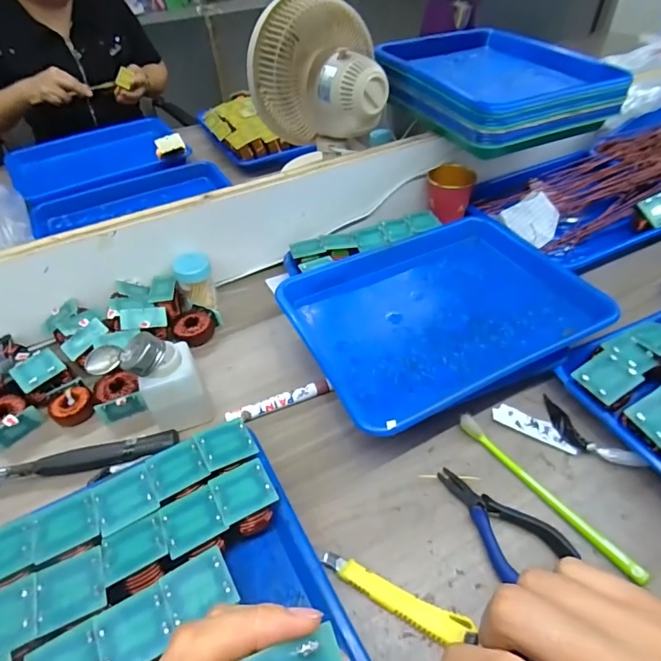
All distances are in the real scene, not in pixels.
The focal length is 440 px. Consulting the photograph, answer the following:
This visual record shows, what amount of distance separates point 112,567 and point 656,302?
702 mm

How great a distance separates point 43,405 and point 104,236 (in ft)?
0.672

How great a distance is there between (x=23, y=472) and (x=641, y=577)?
559mm

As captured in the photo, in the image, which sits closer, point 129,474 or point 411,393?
point 129,474

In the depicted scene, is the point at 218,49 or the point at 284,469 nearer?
the point at 284,469

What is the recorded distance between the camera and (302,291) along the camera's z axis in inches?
21.71

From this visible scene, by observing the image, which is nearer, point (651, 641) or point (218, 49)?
point (651, 641)

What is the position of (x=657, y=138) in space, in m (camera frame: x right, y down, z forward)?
(0.587, -0.345, 0.791)

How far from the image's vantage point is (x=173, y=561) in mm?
341

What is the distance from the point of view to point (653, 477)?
1.330ft

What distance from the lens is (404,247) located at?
61.6cm

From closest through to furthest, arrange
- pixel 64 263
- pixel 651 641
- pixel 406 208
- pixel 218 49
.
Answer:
pixel 651 641, pixel 64 263, pixel 406 208, pixel 218 49

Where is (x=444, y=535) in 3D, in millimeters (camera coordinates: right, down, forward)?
(99, 179, 385)

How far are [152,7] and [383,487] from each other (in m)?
1.986

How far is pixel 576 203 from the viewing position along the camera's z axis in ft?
2.359

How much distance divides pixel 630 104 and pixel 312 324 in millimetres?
777

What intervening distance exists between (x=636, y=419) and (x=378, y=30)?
47.71 inches

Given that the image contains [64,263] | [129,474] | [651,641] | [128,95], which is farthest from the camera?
[128,95]

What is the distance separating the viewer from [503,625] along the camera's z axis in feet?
0.470

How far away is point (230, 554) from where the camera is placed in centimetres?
37.7

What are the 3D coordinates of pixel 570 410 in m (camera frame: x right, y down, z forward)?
(0.255, 0.085, 0.468)

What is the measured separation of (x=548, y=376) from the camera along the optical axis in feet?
1.631

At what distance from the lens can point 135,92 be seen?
3.460ft
